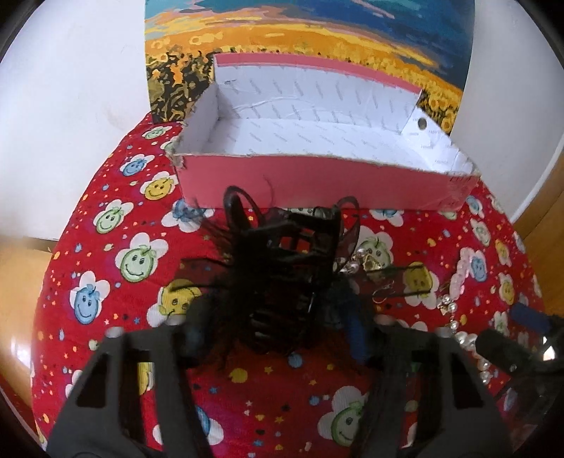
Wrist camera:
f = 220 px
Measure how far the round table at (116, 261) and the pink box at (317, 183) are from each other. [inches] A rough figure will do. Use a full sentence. The Euclidean distance from the round table at (116, 261) to the pink box at (317, 183) measures 6 inches.
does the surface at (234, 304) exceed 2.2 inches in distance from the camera Yes
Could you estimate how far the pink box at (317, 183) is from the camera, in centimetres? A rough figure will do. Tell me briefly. The depth of the pink box at (317, 183) is 14 centimetres.
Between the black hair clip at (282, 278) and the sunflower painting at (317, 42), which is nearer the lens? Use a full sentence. Between the black hair clip at (282, 278) and the sunflower painting at (317, 42), the nearer to the camera turns out to be the black hair clip.
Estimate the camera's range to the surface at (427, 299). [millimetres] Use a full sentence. From the lens, the surface at (427, 299) is about 118 millimetres away.
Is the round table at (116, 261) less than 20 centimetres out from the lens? Yes
